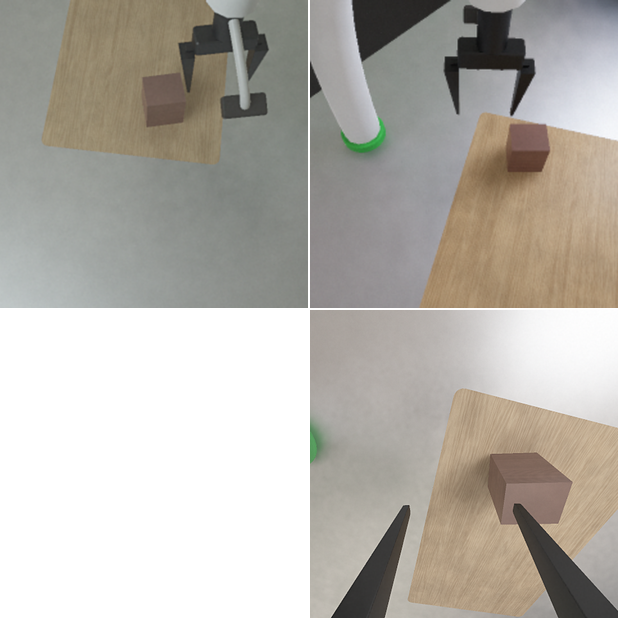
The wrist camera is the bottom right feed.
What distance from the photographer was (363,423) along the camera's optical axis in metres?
0.21

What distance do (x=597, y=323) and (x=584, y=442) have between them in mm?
137

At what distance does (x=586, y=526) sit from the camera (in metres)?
0.33

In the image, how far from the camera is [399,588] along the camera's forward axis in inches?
15.54

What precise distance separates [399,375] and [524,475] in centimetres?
19.0

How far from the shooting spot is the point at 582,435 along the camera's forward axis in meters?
0.25

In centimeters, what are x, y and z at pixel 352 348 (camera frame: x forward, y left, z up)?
(17.8, 12.9, 13.3)

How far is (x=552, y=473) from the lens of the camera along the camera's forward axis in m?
0.20

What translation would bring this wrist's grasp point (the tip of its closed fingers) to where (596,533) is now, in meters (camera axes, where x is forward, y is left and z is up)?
(0.197, -0.254, -0.095)

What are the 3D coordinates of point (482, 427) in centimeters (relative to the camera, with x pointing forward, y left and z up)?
(23.1, -2.5, 5.0)

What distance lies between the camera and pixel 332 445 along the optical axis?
0.23m

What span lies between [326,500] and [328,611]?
0.42 meters

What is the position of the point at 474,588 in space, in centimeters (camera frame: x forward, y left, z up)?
(40.9, -2.5, -30.6)

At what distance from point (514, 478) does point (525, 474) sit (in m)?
0.02

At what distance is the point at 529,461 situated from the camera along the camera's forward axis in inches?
8.96

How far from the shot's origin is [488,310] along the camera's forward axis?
176mm

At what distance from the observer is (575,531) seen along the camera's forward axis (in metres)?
0.34

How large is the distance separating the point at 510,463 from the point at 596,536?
269 mm

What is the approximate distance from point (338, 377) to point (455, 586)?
1.566 feet
